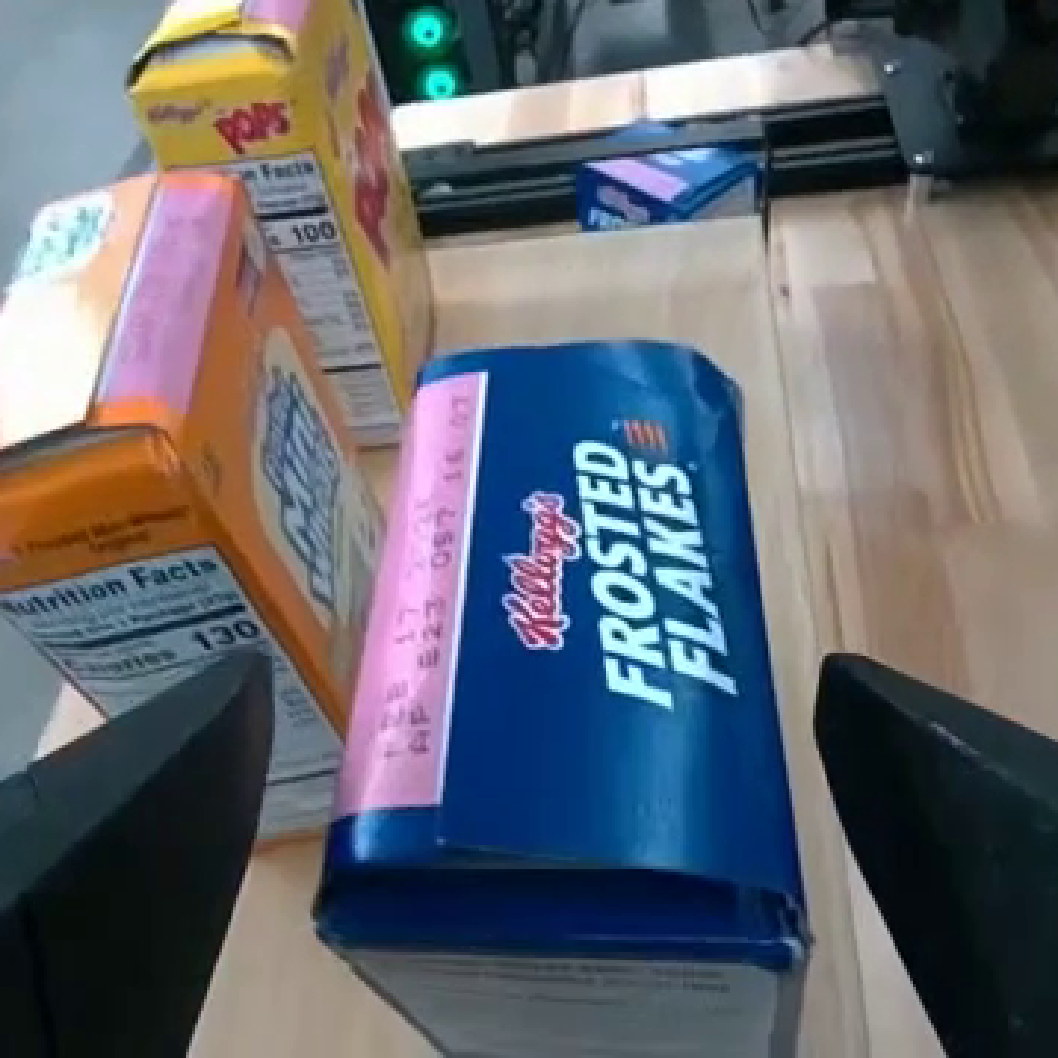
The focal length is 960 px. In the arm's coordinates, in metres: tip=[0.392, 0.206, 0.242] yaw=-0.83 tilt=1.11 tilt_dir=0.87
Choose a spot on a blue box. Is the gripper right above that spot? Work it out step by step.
Blue box: pixel (586, 660)
Where the gripper would land: (558, 701)
Offset right in the picture ≈ 0.007 m
Offset up in the picture ≈ -0.010 m (measured parallel to the ground, though from here the point appears above the landing spot)
Picture right, in the arm's axes = (cos(yaw), sin(yaw)) = (cos(-0.83), sin(-0.83)) = (0.675, -0.738)
Picture up, in the arm's axes = (-sin(yaw), cos(yaw)) = (0.738, 0.675)
Move = offset right × picture right + offset up × picture up = 0.007 × (0.675, -0.738) + (-0.010) × (0.738, 0.675) = (-0.003, -0.012) m
New position = tip + move = (0.392, 0.206) + (-0.003, -0.012) = (0.389, 0.194) m
Length of the move = √((-0.003)² + (-0.012)²) = 0.012 m
Lined up (within 0.02 m)? 0.012 < 0.02, so yes
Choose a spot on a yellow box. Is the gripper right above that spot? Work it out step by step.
Yellow box: pixel (270, 143)
Where the gripper would land: (558, 701)
Offset right in the picture ≈ -0.053 m
Offset up in the picture ≈ 0.148 m
Picture right, in the arm's axes = (cos(yaw), sin(yaw)) = (cos(-0.83), sin(-0.83)) = (0.675, -0.738)
Picture up, in the arm's axes = (-sin(yaw), cos(yaw)) = (0.738, 0.675)
Move = offset right × picture right + offset up × picture up = -0.053 × (0.675, -0.738) + 0.148 × (0.738, 0.675) = (0.073, 0.139) m
New position = tip + move = (0.392, 0.206) + (0.073, 0.139) = (0.465, 0.345) m
Length of the move = √(0.073² + 0.139²) = 0.157 m
Lined up (within 0.02 m)? 0.157 ≥ 0.02, so no
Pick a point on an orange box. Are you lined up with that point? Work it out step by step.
Orange box: pixel (158, 480)
Where the gripper would land: (558, 701)
Offset right in the picture ≈ -0.048 m
Offset up in the picture ≈ 0.032 m
Picture right, in the arm's axes = (cos(yaw), sin(yaw)) = (cos(-0.83), sin(-0.83)) = (0.675, -0.738)
Picture up, in the arm's axes = (-sin(yaw), cos(yaw)) = (0.738, 0.675)
Move = offset right × picture right + offset up × picture up = -0.048 × (0.675, -0.738) + 0.032 × (0.738, 0.675) = (-0.009, 0.057) m
New position = tip + move = (0.392, 0.206) + (-0.009, 0.057) = (0.383, 0.263) m
Length of the move = √((-0.009)² + 0.057²) = 0.058 m
Lined up (within 0.02 m)? 0.058 ≥ 0.02, so no
